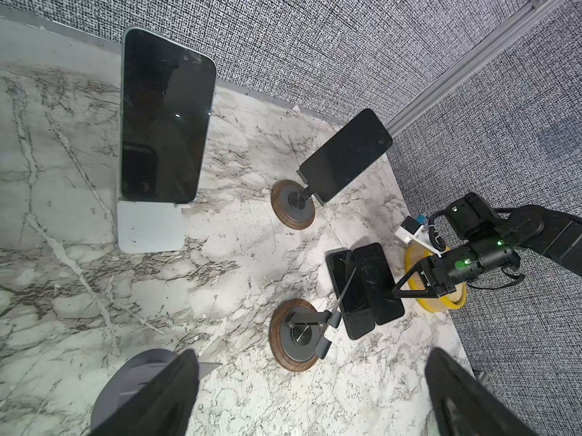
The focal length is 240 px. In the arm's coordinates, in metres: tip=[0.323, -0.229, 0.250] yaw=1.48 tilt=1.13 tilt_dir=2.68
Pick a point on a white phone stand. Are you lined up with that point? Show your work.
White phone stand: at (150, 228)
Spot straight below the gripper: (172, 368)
Error right in the image ≈ -0.061 m
Error up in the image ≈ 0.133 m
Image right, in the arm's axes = (cos(yaw), sin(yaw)) = (cos(1.48), sin(1.48)) = (0.091, 0.996)
Image up, in the arm's axes = (-sin(yaw), cos(yaw)) = (-0.996, 0.091)
Move = error right × image right + error up × image up = -0.061 × (0.091, 0.996) + 0.133 × (-0.996, 0.091) = (-0.138, -0.049) m
Goal = tip + move = (0.323, -0.229) + (-0.138, -0.049) = (0.185, -0.278) m
Length of the move = √((-0.138)² + (-0.049)²) = 0.146 m
Lined up (within 0.02 m)? 0.146 ≥ 0.02, so no
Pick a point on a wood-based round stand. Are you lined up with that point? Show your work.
Wood-based round stand: at (297, 204)
Spot straight below the gripper: (172, 368)
Error right in the image ≈ 0.139 m
Error up in the image ≈ 0.242 m
Image right, in the arm's axes = (cos(yaw), sin(yaw)) = (cos(1.48), sin(1.48)) = (0.091, 0.996)
Image up, in the arm's axes = (-sin(yaw), cos(yaw)) = (-0.996, 0.091)
Move = error right × image right + error up × image up = 0.139 × (0.091, 0.996) + 0.242 × (-0.996, 0.091) = (-0.228, 0.160) m
Goal = tip + move = (0.323, -0.229) + (-0.228, 0.160) = (0.095, -0.069) m
Length of the move = √((-0.228)² + 0.160²) = 0.279 m
Lined up (within 0.02 m)? 0.279 ≥ 0.02, so no
